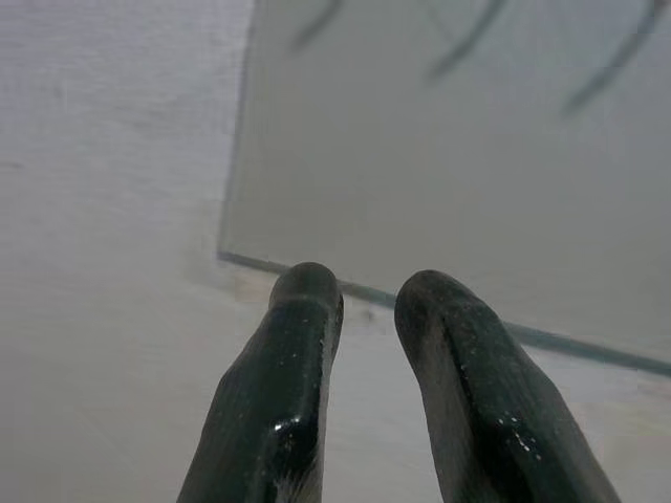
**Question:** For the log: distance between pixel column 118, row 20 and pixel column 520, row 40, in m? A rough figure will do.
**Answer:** 0.18 m.

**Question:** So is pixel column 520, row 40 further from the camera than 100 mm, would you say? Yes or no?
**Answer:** Yes.

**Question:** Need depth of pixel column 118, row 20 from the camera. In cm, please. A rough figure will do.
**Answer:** 19 cm.

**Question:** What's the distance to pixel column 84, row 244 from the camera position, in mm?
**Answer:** 238 mm.

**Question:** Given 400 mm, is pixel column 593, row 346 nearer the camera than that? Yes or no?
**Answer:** Yes.

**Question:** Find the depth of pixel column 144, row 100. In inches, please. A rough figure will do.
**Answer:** 8 in.

